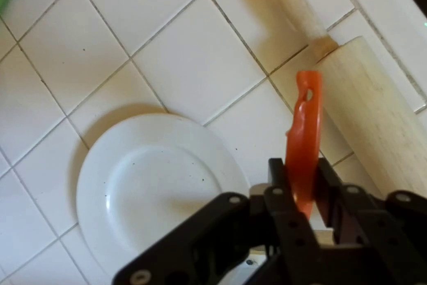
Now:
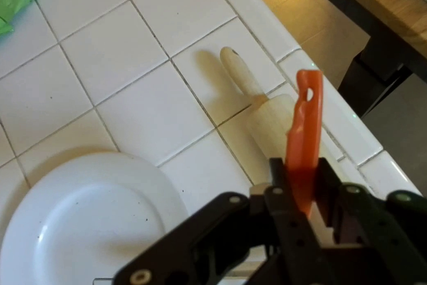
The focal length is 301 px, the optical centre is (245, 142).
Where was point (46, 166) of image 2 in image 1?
[97, 125]
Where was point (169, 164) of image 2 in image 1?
[219, 121]
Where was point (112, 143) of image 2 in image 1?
[157, 100]
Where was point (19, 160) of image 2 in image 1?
[70, 120]
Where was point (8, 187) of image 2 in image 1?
[68, 147]
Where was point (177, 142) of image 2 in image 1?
[225, 95]
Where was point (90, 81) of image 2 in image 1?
[120, 26]
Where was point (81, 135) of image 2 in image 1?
[124, 91]
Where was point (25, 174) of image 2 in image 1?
[80, 134]
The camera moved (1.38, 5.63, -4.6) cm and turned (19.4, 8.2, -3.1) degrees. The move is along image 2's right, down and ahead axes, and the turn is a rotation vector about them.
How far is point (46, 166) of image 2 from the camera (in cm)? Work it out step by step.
In image 1: (97, 125)
Lens distortion: small
Without the rotation = (97, 125) rotated by (-19.4, -8.2, 3.1) degrees = (30, 222)
Shift in y = 222 - 166 = 56 px
Pixels from centre = 222 - 142 = 80 px
Depth = (focal length * move down - pixels from centre * move ahead) / shift = (301 * 5.63 - 80 * (-4.6)) / 56 = (1694.63 - (-368)) / 56 = 2062.63 / 56 = 36.8 cm
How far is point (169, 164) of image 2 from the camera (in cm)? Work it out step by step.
In image 1: (219, 121)
Lens distortion: small
Without the rotation = (219, 121) rotated by (-19.4, -8.2, 3.1) degrees = (171, 223)
Shift in y = 223 - 164 = 59 px
Pixels from centre = 223 - 142 = 81 px
Depth = (focal length * move down - pixels from centre * move ahead) / shift = (301 * 5.63 - 81 * (-4.6)) / 59 = (1694.63 - (-372.6)) / 59 = 2067.23 / 59 = 35.0 cm
